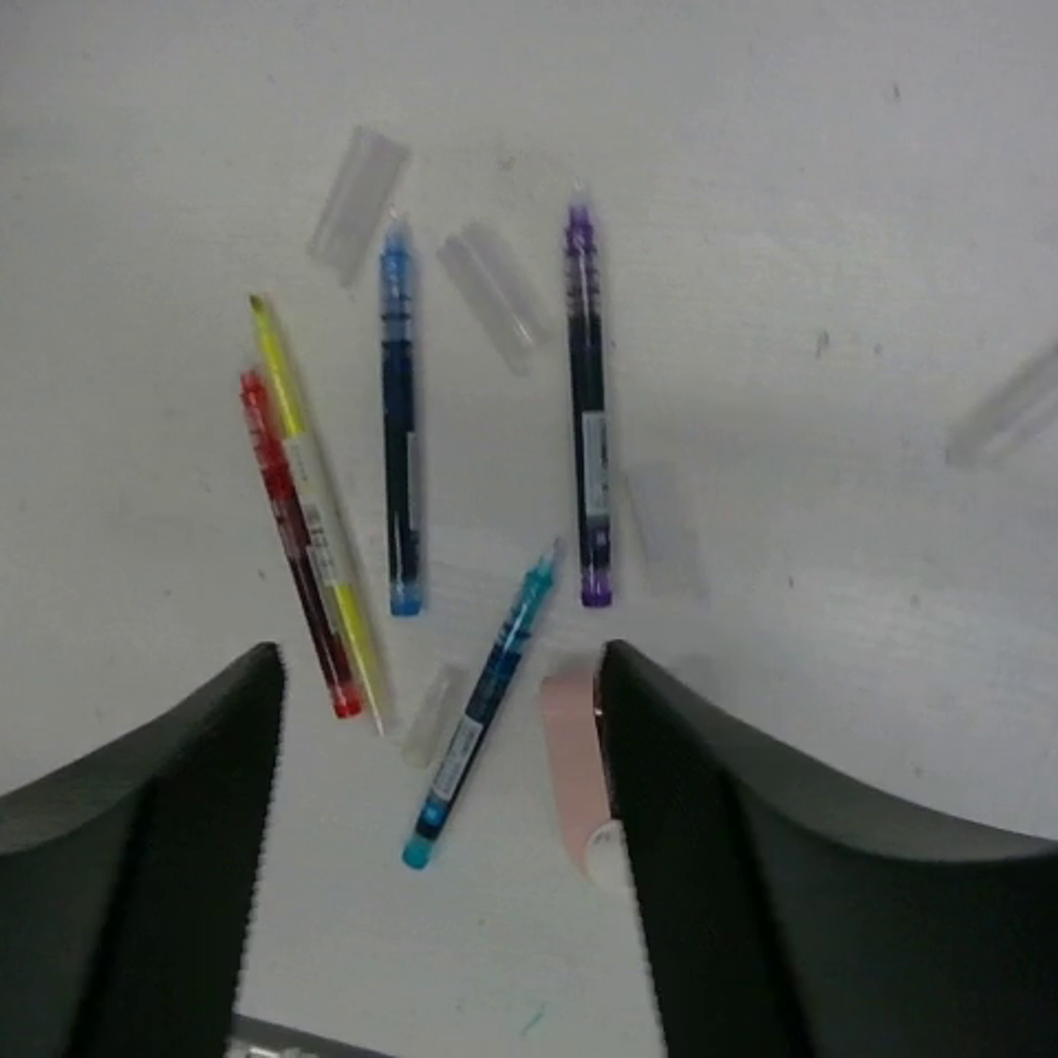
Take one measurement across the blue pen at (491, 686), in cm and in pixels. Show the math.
Actual span ~ 12.1 cm
Edge pixels: (411, 867), (557, 541)
Span in pixels = sqrt((557 - 411)**2 + (867 - 541)**2) = 357 px
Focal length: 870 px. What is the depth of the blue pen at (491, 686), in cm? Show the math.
Depth = focal length * actual span / span in pixels = 870 * 12.1 / 357 = 29.5 cm
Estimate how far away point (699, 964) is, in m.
0.101
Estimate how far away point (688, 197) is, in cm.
23.9
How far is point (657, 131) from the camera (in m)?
0.237
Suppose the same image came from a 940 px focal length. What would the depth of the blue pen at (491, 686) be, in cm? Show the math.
Depth = focal length * actual span / span in pixels = 940 * 12.1 / 357 = 31.9 cm
